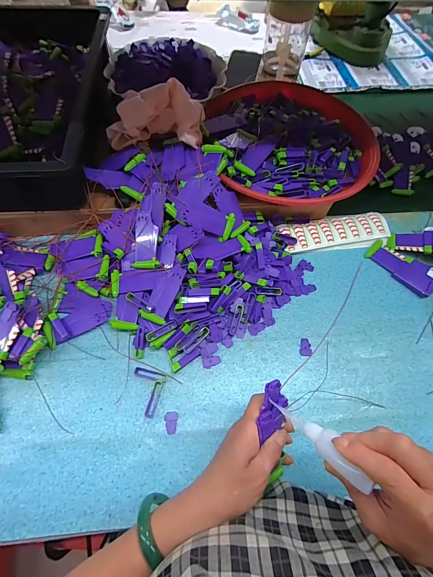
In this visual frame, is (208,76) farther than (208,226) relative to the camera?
Yes

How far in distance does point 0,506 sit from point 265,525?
1.008 feet

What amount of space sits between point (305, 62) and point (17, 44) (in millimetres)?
691

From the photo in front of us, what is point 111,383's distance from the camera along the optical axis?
401mm

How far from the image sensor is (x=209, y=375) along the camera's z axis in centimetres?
41.1

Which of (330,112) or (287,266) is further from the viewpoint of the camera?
(330,112)

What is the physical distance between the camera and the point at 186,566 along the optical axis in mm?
218

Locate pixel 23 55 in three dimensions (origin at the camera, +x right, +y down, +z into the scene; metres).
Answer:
(-0.357, -0.430, 0.529)

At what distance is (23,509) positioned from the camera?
0.337m

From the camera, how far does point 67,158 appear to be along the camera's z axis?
36.7cm

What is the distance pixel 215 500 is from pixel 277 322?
9.87 inches

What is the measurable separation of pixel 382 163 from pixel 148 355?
0.605m

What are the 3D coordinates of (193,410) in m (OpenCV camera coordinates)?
(-0.031, 0.167, 0.390)

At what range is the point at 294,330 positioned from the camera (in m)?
0.445

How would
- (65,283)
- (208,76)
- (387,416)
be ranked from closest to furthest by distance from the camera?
(387,416), (65,283), (208,76)

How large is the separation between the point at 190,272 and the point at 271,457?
260 mm

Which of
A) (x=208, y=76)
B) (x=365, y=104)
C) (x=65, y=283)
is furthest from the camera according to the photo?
(x=365, y=104)

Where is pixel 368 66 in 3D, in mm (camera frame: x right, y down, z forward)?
(420, -615, 794)

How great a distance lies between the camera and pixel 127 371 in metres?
0.408

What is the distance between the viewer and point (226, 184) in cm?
44.7

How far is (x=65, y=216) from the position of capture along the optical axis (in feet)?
1.505

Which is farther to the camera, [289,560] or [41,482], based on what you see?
[41,482]

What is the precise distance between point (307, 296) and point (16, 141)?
1.772 ft
